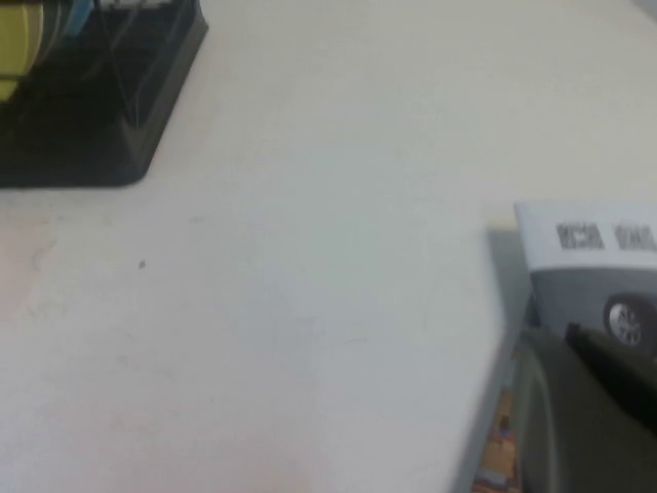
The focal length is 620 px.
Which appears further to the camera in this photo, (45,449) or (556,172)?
(556,172)

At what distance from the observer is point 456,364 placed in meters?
0.280

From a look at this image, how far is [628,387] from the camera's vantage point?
0.298ft

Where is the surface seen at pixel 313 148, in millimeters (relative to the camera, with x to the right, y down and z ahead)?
(-5, -73, 432)

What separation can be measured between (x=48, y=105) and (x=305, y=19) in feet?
1.032

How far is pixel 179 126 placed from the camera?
461mm

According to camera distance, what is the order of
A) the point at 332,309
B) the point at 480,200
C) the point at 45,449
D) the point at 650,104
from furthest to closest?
the point at 650,104
the point at 480,200
the point at 332,309
the point at 45,449

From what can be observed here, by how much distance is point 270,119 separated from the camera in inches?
18.35

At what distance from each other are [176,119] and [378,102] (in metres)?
0.155

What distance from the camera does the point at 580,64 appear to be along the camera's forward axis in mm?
523

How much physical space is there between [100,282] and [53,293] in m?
0.023

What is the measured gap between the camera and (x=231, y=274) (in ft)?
1.090

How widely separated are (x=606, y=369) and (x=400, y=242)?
9.98 inches

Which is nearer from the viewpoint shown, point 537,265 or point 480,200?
point 537,265

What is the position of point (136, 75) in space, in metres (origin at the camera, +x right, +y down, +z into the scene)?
(-0.125, -0.121, 0.422)

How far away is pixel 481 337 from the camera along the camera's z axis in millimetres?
292

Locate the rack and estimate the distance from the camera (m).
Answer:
(92,113), 0.385 m

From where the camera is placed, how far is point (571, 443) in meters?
0.075
